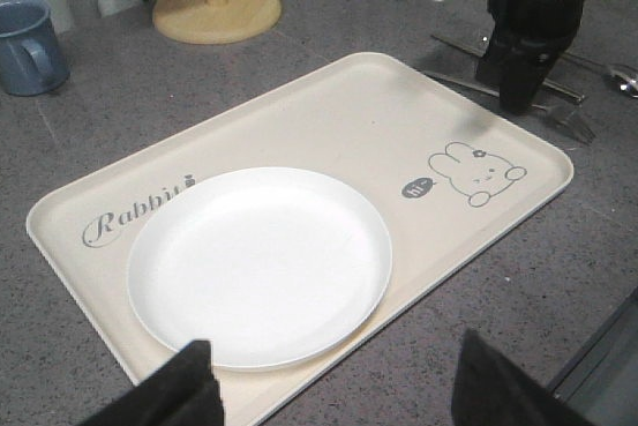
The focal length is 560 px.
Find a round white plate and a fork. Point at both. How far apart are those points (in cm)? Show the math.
Round white plate: at (264, 262), depth ≈ 41.1 cm
Fork: at (564, 116), depth ≈ 52.6 cm
Offset in the image plane ≈ 29.4 cm
Depth offset = 52.6 - 41.1 = 11.5 cm
Distance = sqrt(offset in the image plane^2 + depth offset^2) = sqrt(29.4^2 + 11.5^2) = 31.6 cm
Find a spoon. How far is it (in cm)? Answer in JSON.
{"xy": [625, 77], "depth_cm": 55.9}
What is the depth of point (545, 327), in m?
0.375
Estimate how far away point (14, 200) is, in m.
0.467
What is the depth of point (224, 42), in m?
0.633
